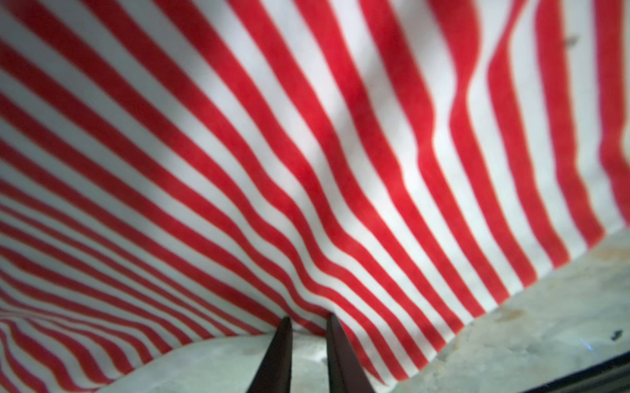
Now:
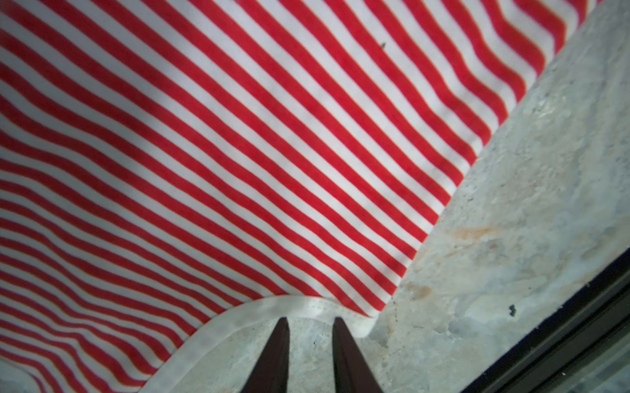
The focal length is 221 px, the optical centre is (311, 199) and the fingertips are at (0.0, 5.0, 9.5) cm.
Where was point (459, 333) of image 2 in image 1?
[537, 352]
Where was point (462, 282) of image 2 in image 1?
[570, 307]
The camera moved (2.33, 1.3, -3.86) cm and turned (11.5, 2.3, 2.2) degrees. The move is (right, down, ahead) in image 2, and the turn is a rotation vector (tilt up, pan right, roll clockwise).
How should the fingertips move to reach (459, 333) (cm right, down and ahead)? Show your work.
Match in image 1: (537, 352)
Lens distortion: small
With the camera's turn undone = (537, 352) rotated by (-11.5, -2.3, -2.2) degrees = (564, 409)
Shift in x = 564 - 459 = 105 px
Pixels from centre = 564 - 311 = 253 px
Depth = (focal length * move right - pixels from centre * move ahead) / shift = (221 * 2.33 - 253 * (-3.86)) / 105 = (514.93 - (-976.58)) / 105 = 1491.51 / 105 = 14.2 cm
Right of the camera: about 9.5 cm
Down from the camera: about 8.1 cm
Offset = (right, down, depth) - fingertips = (9.5, 8.1, 14.2) - (0.0, 5.0, 9.5) = (9.5, 3.1, 4.7) cm
Between the fingers? no
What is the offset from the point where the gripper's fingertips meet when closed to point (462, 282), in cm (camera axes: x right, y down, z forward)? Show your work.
Match in image 1: (570, 307)
Lens distortion: small
With the camera's turn undone = (570, 307) rotated by (-11.5, -2.3, -2.2) degrees = (584, 350)
Shift in x = 584 - 462 = 122 px
Pixels from centre = 584 - 311 = 273 px
Depth = (focal length * move right - pixels from centre * move ahead) / shift = (221 * 2.33 - 273 * (-3.86)) / 122 = (514.93 - (-1053.78)) / 122 = 1568.71 / 122 = 12.9 cm
Right of the camera: about 8.9 cm
Down from the camera: about 4.5 cm
Offset = (right, down, depth) - fingertips = (8.9, 4.5, 12.9) - (0.0, 5.0, 9.5) = (8.9, -0.5, 3.4) cm
Between the fingers? no
